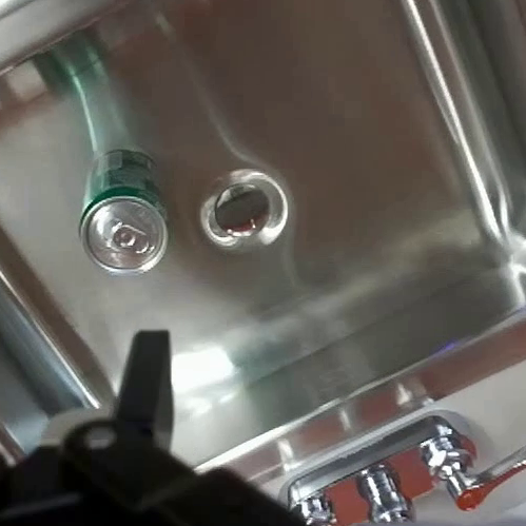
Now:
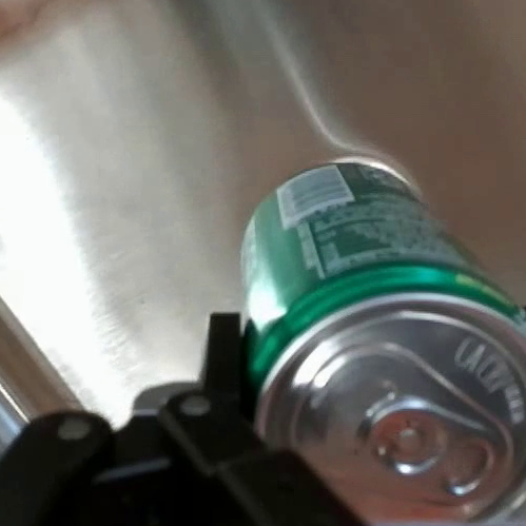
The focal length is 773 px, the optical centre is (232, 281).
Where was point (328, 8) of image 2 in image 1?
[225, 81]
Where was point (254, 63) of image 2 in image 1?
[183, 111]
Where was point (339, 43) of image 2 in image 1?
[232, 100]
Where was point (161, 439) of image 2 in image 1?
on the gripper
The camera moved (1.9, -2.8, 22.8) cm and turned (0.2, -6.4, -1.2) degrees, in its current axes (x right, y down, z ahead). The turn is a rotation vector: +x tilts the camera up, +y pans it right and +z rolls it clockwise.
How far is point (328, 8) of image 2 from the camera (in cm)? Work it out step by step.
Match in image 1: (225, 81)
Lens distortion: small
Without the rotation = (225, 81) rotated by (-0.2, 6.4, 1.2) degrees = (316, 84)
Parallax in y = 84 - 8 = 76 px
Pixels from centre = 84 - 281 = -197 px
Depth = (focal length · move down - pixels from centre · move ahead) / parallax = (773 · (-2.8) - (-197) · 22.8) / 76 = (-2164.4 - (-4491.6)) / 76 = 2327.2 / 76 = 30.6 cm
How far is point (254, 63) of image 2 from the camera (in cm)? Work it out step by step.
Match in image 1: (183, 111)
Lens distortion: small
Without the rotation = (183, 111) rotated by (-0.2, 6.4, 1.2) degrees = (273, 114)
Parallax in y = 114 - 63 = 51 px
Pixels from centre = 114 - 281 = -167 px
Depth = (focal length · move down - pixels from centre · move ahead) / parallax = (773 · (-2.8) - (-167) · 22.8) / 51 = (-2164.4 - (-3807.6)) / 51 = 1643.2 / 51 = 32.2 cm
